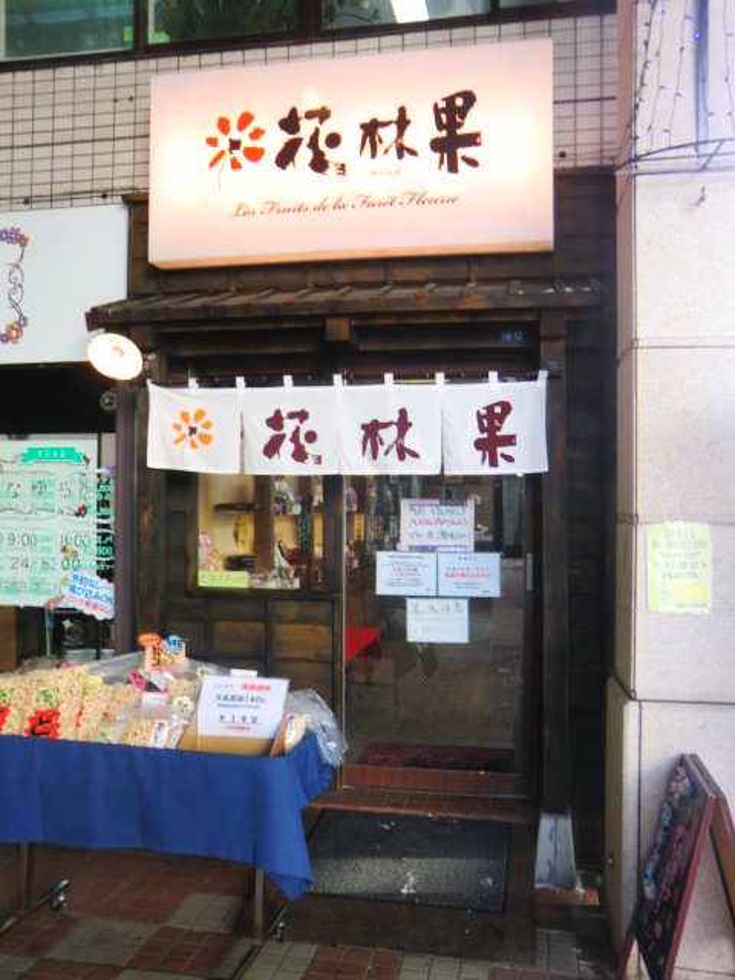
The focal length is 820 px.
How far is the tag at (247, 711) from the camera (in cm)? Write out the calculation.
Edges: (197, 707), (284, 707)
True size: about 29.5 cm
Size in pixels = 284 - 197 = 87 px
Distance = focal length * true size / size in pixels = 820 * 29.5 / 87 = 278.0 cm
